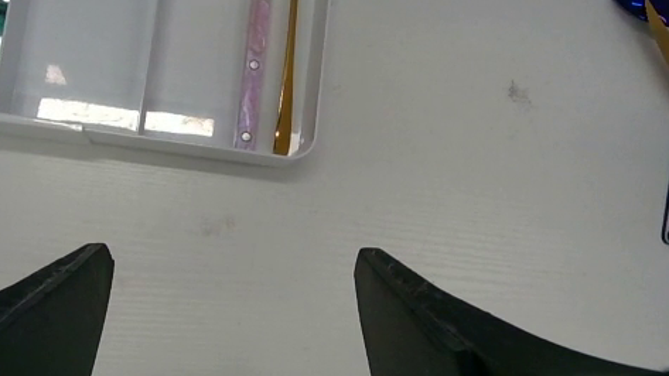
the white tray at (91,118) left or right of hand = left
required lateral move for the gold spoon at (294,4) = right
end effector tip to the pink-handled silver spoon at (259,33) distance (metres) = 0.238
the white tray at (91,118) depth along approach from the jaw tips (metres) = 0.170
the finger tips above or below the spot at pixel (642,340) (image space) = above
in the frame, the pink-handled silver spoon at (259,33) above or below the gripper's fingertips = above
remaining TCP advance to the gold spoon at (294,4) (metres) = 0.242
